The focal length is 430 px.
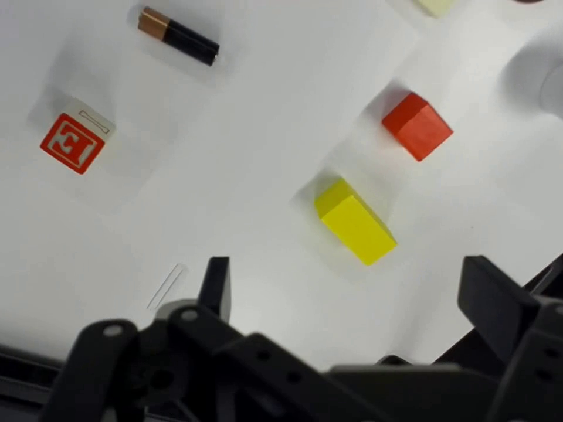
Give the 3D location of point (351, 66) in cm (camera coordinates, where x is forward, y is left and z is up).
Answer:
(28.0, -4.5, 9.3)

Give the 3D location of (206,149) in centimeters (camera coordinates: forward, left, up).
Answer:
(29.7, 5.2, 4.3)

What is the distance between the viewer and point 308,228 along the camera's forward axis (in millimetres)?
339

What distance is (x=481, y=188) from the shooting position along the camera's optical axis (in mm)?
338

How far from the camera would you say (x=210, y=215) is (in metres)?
0.32

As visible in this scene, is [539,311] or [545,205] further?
[545,205]

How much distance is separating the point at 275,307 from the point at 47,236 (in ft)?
0.63

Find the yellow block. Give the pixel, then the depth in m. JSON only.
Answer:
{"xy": [356, 224], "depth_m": 0.314}

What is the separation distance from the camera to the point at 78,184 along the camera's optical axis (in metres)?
0.30

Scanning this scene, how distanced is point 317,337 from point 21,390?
0.26 meters

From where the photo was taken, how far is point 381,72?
284mm

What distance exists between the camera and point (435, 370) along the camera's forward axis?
0.322 feet

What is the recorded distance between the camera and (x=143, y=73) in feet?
0.88

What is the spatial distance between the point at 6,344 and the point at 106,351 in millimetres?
341

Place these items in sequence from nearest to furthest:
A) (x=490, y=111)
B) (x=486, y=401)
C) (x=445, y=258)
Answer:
(x=486, y=401), (x=490, y=111), (x=445, y=258)

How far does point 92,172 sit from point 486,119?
0.916 ft

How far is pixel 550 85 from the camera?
0.29 metres

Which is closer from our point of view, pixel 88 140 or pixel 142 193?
pixel 88 140
